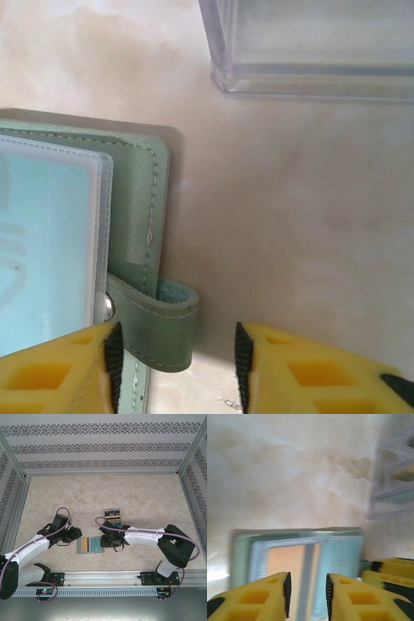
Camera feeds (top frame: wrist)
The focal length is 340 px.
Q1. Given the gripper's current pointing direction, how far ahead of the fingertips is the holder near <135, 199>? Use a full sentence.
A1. Moving straight along its axis, the tool tip reaches the level of the holder near <135, 199> after 0.023 meters.

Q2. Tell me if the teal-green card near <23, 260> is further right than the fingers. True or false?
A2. false

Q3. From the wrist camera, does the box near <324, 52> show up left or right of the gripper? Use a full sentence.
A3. To line up with the box near <324, 52>, the gripper must shift right.

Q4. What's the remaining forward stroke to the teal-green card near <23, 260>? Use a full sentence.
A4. Counting only the direction the gripper points, the teal-green card near <23, 260> is ahead of the jaw tips by 0.021 meters.

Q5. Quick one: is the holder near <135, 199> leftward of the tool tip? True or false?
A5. true

